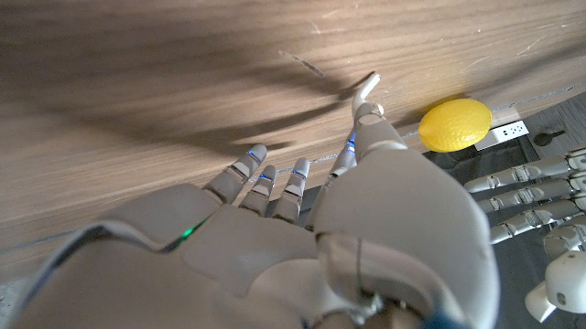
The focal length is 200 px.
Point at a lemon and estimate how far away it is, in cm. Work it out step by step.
Pixel: (454, 126)
Endpoints: (446, 103), (464, 148)
Size in pixels = √((464 − 446)² + (148 − 103)²) = 48 px
True size ≈ 5.4 cm
Distance from the camera = focal length × true size / size in pixels = 200 × 5.4 / 48 = 22.5 cm
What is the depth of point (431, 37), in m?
0.12
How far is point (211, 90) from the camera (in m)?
0.11
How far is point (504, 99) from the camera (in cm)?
33.7
